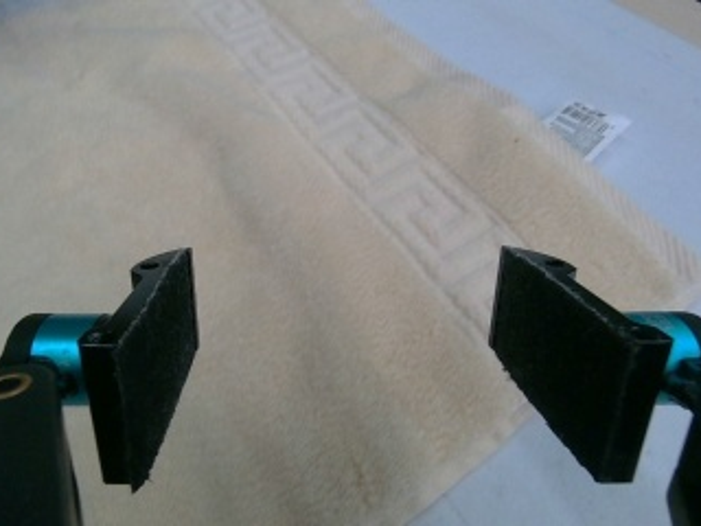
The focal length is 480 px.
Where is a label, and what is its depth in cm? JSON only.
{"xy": [588, 123], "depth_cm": 22.6}
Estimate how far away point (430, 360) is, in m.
0.167
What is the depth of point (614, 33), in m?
0.261
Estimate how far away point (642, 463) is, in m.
0.148
